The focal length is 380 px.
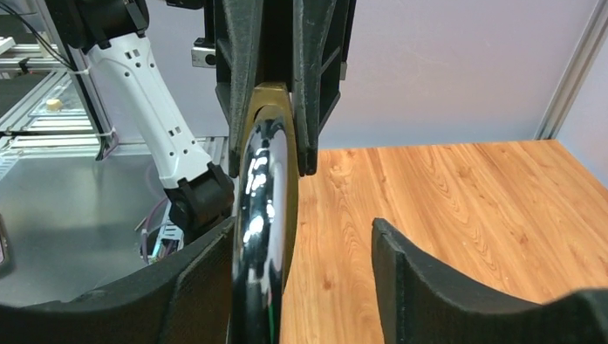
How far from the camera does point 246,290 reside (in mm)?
77

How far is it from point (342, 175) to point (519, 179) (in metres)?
0.364

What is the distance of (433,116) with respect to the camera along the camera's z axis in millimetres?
850

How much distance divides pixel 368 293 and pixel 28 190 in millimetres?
655

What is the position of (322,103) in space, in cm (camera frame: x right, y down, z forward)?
(0.9, -3.3, 18.3)

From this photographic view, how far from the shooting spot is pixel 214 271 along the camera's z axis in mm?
110

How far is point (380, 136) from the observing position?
876mm

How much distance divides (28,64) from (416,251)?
135.7cm

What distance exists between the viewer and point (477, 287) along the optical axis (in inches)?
3.12

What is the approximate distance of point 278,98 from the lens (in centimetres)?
11.6

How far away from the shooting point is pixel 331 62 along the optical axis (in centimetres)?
17.6

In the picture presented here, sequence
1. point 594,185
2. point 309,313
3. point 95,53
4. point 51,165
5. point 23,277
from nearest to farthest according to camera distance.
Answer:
point 95,53, point 309,313, point 23,277, point 594,185, point 51,165

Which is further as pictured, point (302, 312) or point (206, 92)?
point (206, 92)

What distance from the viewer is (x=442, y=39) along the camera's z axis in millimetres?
742

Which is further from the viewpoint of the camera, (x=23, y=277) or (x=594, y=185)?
(x=594, y=185)

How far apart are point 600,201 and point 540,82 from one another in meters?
0.285

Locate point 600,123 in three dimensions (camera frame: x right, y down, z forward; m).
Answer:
(0.614, -0.100, 0.740)

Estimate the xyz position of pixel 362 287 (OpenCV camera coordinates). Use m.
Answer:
(0.088, 0.173, 0.553)

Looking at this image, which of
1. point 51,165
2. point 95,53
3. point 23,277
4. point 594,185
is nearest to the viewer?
point 95,53

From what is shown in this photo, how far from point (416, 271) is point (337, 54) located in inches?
4.87

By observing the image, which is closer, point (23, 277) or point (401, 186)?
point (23, 277)

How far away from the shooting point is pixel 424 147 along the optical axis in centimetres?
83.1

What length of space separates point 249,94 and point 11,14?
748mm
